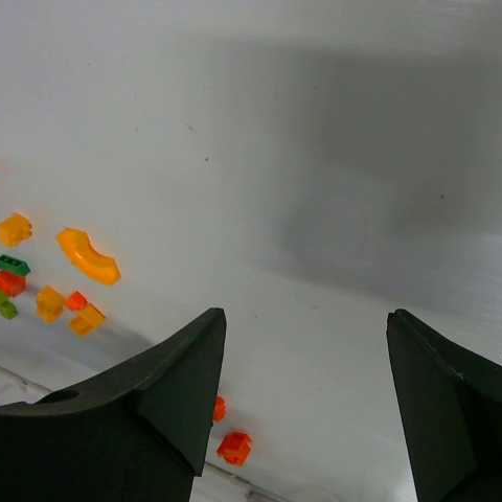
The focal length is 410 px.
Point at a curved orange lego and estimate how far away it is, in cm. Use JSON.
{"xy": [99, 267], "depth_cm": 25.6}
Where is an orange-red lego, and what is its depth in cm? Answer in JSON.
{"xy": [234, 449], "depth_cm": 32.4}
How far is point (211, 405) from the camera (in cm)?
12.7
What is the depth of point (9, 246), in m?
0.266
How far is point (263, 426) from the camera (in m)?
0.309
